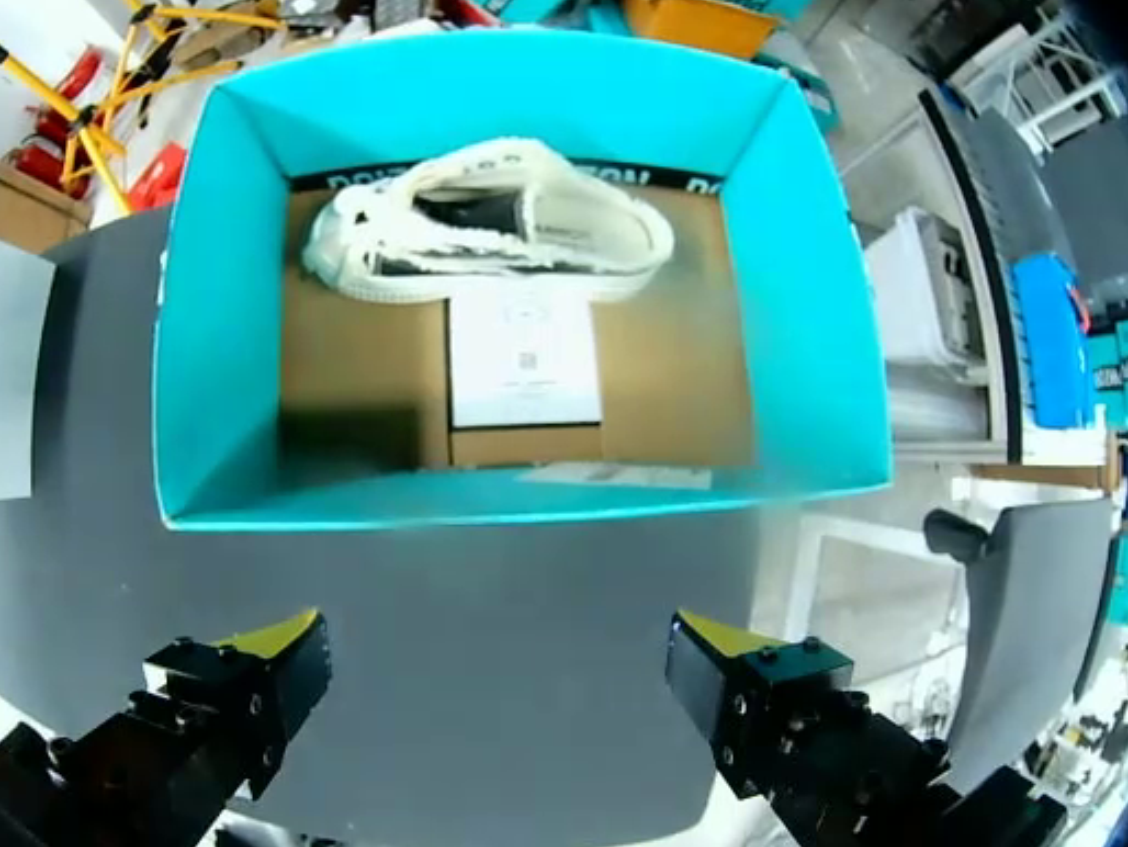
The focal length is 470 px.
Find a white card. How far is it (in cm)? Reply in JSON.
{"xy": [523, 345], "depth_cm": 34.9}
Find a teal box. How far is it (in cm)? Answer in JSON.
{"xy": [277, 126], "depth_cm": 24.8}
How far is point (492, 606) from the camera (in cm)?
35.1
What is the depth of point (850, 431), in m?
0.230
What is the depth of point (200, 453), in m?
0.228
